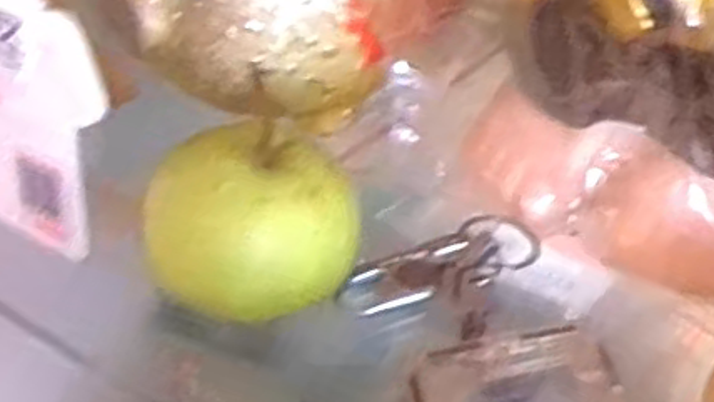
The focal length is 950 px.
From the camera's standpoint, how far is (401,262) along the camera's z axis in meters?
0.383

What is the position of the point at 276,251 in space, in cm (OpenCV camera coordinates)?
(-2.8, 1.8, 34.4)

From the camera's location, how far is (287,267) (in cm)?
34.7

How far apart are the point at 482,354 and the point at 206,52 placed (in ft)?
0.569

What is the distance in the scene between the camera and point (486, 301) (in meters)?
0.369

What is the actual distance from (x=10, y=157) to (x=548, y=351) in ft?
0.776

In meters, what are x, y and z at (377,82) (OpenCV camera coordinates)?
(0.010, -0.052, 0.423)

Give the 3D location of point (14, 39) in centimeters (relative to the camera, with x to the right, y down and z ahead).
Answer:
(-12.6, -6.0, 37.8)

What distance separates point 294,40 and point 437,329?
0.133 meters

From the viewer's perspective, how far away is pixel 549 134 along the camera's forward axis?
397 millimetres

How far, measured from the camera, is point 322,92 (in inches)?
16.50

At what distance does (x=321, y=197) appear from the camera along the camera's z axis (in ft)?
1.143

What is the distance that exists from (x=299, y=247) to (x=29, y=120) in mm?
127

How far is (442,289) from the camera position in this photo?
1.221 ft

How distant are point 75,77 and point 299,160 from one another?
3.42 inches

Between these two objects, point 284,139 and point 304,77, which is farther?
point 304,77

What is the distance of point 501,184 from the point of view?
402mm

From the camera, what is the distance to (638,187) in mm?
363

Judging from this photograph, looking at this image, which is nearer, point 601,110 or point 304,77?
point 601,110

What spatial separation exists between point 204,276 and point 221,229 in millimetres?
18

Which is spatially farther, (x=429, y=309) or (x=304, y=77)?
(x=304, y=77)
